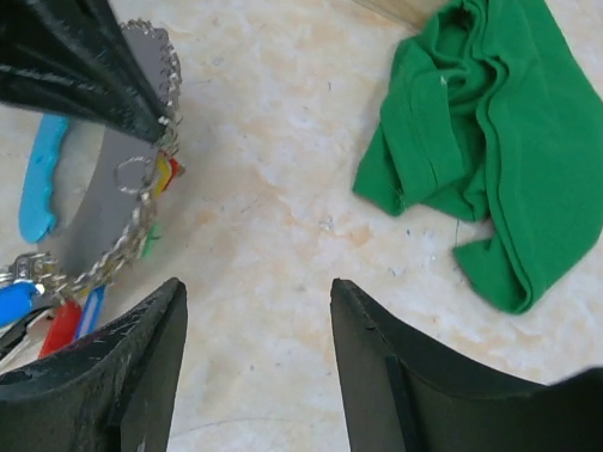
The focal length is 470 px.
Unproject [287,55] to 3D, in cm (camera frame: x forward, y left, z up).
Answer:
(37.9, 1.1, 13.9)

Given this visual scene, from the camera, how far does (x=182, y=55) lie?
35.7cm

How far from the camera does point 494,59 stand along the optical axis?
355 mm

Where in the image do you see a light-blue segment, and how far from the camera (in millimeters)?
[41,177], 294 millimeters

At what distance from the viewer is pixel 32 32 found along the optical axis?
181 millimetres

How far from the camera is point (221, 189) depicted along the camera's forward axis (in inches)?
12.96

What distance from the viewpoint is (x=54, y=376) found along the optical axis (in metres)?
0.071

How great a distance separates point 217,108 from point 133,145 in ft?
0.392

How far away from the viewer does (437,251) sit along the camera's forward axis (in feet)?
1.156

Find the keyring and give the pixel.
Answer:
(144, 225)

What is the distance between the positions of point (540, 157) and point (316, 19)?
0.210 meters

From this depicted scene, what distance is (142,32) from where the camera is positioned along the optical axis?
0.260 m

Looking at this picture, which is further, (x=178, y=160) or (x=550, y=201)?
(x=550, y=201)

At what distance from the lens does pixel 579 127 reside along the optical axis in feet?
1.231

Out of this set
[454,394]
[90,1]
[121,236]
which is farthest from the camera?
[121,236]

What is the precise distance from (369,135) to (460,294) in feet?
0.452

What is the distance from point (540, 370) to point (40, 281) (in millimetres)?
329

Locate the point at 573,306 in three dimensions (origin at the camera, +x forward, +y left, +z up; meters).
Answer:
(0.363, -0.205, -0.061)

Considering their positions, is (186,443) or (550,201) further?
(550,201)
